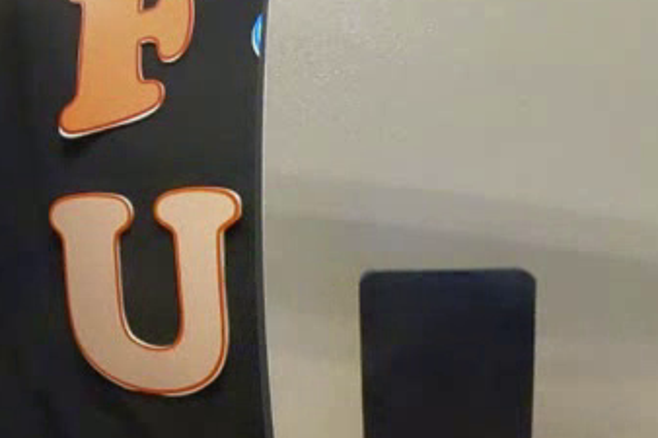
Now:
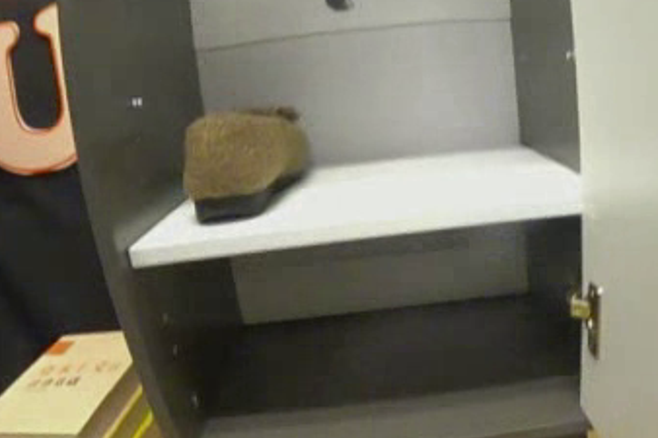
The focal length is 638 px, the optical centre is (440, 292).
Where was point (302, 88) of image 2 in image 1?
hidden
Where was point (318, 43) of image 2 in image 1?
hidden
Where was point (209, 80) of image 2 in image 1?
hidden
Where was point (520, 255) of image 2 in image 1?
out of view
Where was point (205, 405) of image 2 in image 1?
out of view
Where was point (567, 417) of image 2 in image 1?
out of view
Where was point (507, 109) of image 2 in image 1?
hidden
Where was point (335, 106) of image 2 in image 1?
hidden
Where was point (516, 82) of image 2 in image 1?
out of view
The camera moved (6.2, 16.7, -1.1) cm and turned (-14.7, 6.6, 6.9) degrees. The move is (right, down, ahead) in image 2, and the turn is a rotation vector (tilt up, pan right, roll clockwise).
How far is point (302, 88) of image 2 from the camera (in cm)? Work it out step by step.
Same point in image 1: hidden, so can't triangulate
Estimated depth: about 61.9 cm
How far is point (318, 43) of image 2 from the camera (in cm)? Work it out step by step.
Same point in image 1: hidden, so can't triangulate
Estimated depth: about 60.3 cm
